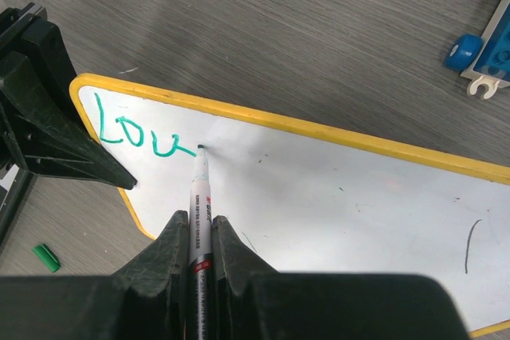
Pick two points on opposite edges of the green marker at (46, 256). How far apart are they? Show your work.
Physical size ≈ 4.1 cm
Opposite edges: (36, 245), (58, 269)
Size in pixels = √((58 − 36)² + (269 − 245)²) = 33 px
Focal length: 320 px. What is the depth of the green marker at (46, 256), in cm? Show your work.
Distance = focal length × physical size / size in pixels = 320 × 4.1 / 33 = 39.8 cm
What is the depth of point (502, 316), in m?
0.212
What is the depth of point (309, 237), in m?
0.222
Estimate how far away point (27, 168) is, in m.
0.234
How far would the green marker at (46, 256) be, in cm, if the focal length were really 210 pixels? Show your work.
Distance = focal length × physical size / size in pixels = 210 × 4.1 / 33 = 26.1 cm
